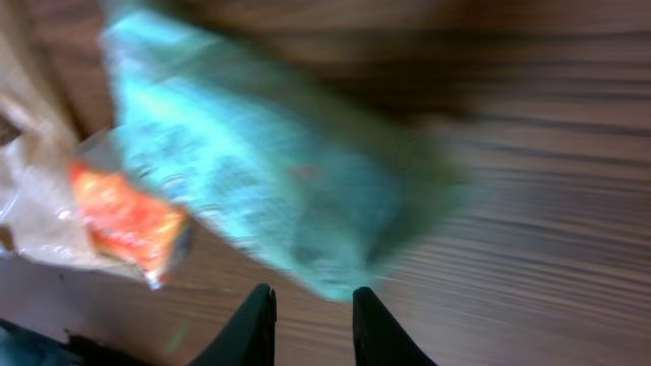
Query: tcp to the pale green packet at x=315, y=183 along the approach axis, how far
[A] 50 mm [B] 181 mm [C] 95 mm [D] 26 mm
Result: D
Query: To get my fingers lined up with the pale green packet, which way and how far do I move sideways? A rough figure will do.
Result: 2 mm to the left
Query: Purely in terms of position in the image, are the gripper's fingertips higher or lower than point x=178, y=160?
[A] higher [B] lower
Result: B
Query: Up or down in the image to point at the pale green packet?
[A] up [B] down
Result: A
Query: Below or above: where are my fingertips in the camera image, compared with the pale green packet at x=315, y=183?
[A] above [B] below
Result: B
